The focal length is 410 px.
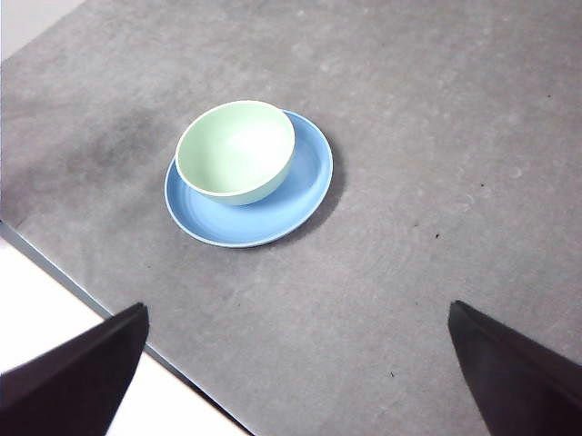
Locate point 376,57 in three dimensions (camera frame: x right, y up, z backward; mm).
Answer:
(108, 221, -571)

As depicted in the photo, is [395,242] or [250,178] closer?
[395,242]

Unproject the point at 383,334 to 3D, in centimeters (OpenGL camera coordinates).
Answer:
(7.8, -10.9, -38.0)

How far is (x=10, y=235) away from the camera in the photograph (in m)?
0.508

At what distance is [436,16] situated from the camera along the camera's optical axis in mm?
596

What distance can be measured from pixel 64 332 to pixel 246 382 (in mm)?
206

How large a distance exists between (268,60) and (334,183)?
24.6 centimetres

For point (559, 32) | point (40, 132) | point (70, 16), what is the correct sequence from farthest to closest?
point (70, 16)
point (40, 132)
point (559, 32)

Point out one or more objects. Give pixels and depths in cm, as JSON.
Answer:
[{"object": "plate", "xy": [291, 201], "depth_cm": 46.2}, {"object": "bowl", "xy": [235, 151], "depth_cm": 49.7}]

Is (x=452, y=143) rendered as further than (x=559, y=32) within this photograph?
No

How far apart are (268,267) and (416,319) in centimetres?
15.5

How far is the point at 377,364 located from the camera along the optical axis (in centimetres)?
36.8

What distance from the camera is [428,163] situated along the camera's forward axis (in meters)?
0.469

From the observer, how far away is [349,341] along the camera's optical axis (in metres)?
0.381

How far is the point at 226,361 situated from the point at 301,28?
493 mm

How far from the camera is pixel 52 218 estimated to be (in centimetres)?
50.9

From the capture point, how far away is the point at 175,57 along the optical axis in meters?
0.637

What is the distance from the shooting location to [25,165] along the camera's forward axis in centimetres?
56.4
